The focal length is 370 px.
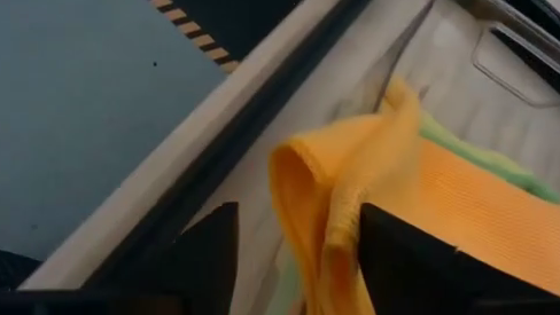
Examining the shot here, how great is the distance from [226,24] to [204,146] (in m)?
1.161

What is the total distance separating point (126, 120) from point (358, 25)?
2.935ft

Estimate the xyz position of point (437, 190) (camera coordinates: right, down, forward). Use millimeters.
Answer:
(80, 17, 189)

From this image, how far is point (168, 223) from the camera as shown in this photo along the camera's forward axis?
0.630 ft

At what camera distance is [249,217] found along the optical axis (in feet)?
0.702

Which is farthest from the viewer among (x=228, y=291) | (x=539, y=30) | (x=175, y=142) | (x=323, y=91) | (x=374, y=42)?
(x=539, y=30)

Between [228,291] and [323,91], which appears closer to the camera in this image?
[228,291]

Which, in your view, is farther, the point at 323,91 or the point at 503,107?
the point at 503,107

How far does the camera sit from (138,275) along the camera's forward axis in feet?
0.206

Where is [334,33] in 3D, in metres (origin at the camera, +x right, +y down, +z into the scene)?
(0.040, -0.092, 0.279)

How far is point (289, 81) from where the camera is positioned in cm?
24.9

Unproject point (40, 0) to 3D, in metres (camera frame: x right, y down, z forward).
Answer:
(-0.710, -0.466, 1.073)

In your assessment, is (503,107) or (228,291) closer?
(228,291)

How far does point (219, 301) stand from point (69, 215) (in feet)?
3.240

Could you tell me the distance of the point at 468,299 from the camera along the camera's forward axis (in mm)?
59

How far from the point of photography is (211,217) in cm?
9.4

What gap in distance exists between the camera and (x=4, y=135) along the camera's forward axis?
3.018 feet

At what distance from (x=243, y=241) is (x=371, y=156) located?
0.109 metres

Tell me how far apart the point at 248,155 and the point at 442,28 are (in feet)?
0.771

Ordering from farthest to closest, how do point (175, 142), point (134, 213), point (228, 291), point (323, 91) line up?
point (323, 91), point (175, 142), point (134, 213), point (228, 291)

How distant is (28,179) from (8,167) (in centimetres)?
5.4

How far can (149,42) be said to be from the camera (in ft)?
3.774

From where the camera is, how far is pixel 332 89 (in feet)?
0.883
